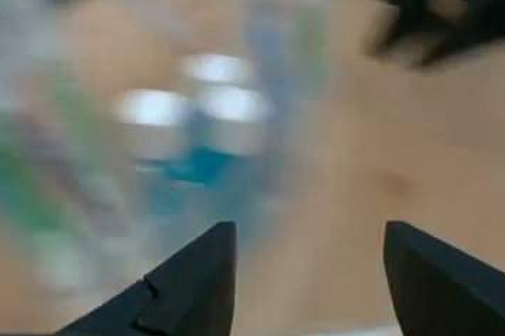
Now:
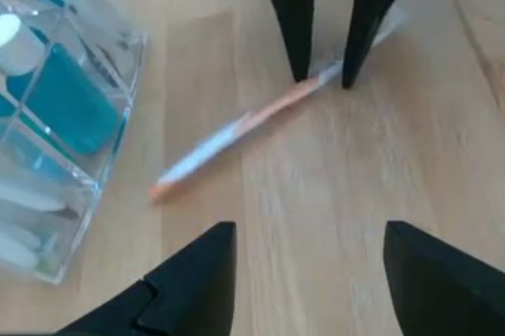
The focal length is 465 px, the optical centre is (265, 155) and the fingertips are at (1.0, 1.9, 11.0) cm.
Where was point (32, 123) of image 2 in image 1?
[199, 203]
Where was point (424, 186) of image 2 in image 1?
out of view
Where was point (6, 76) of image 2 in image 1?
[198, 145]
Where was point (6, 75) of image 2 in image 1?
[200, 144]
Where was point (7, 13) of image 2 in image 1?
[257, 94]
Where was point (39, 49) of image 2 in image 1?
[257, 143]
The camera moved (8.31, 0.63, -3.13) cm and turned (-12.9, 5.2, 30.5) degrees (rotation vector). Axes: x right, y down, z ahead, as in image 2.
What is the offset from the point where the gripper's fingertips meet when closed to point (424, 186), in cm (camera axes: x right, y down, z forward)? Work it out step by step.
In image 1: out of view, so can't triangulate
Estimated depth: about 22.9 cm
Right of the camera = (x - centre x) * depth / focal length = (424 - 265) * 22.9 / 465 = 7.8 cm
Down from the camera = (y - centre y) * depth / focal length = (186 - 155) * 22.9 / 465 = 1.5 cm
Offset = (right, down, depth) - fingertips = (7.8, 1.5, 22.9) - (1.0, 1.9, 11.0) = (6.8, -0.4, 11.9) cm
Between the fingers? no
